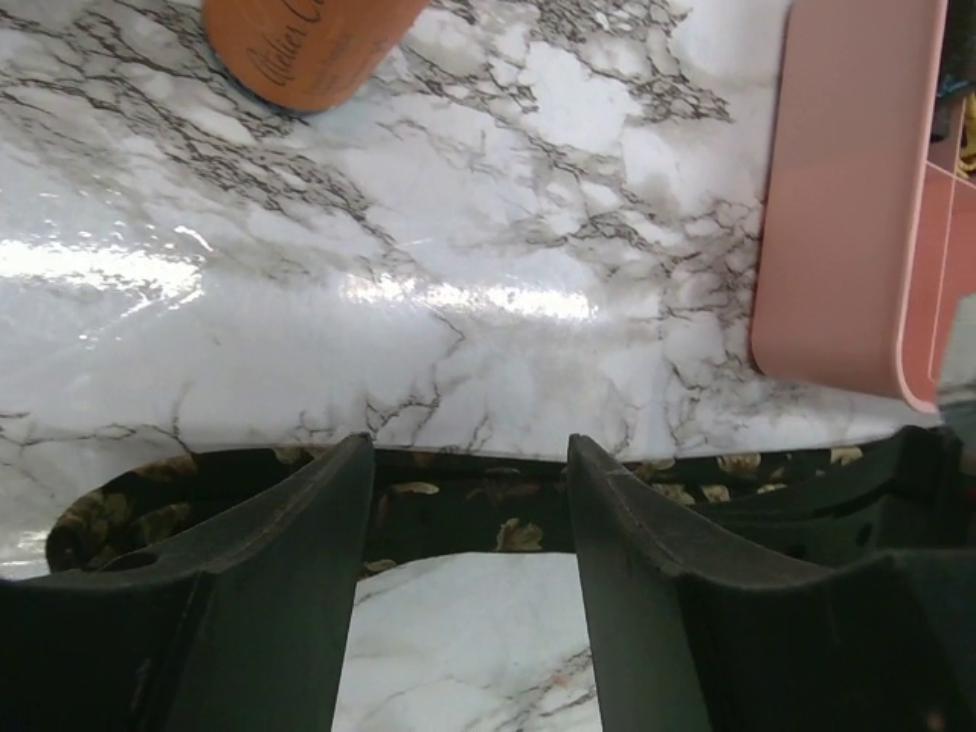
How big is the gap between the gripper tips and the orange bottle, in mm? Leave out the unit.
114

